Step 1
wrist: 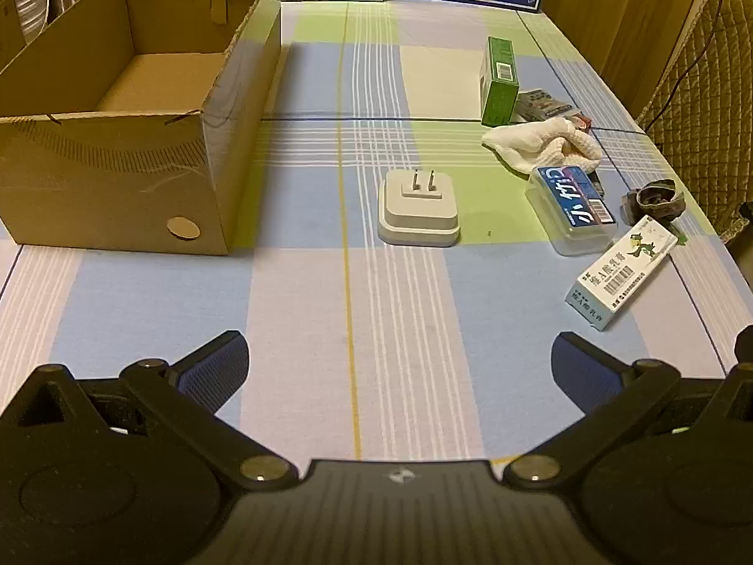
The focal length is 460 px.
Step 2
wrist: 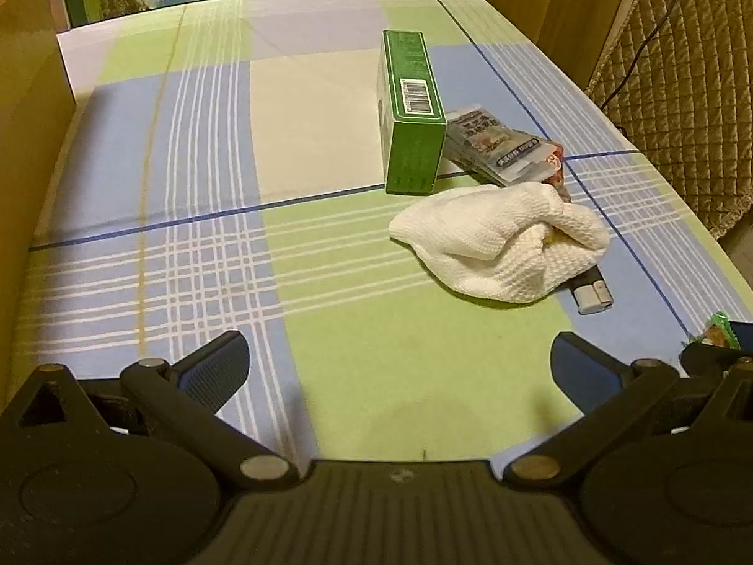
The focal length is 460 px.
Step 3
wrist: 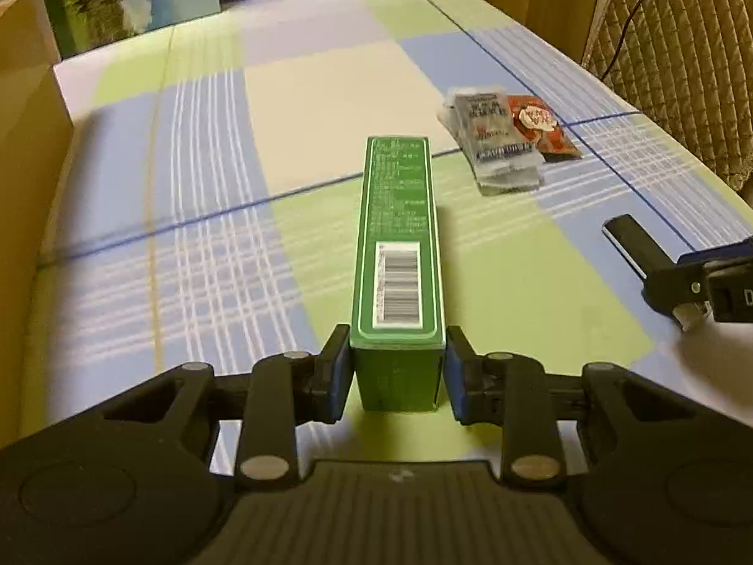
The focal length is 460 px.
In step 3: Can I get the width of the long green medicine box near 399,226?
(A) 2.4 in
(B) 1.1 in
B
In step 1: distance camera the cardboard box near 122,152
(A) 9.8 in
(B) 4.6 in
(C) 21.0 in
A
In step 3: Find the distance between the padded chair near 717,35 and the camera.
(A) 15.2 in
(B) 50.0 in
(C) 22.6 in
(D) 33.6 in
C
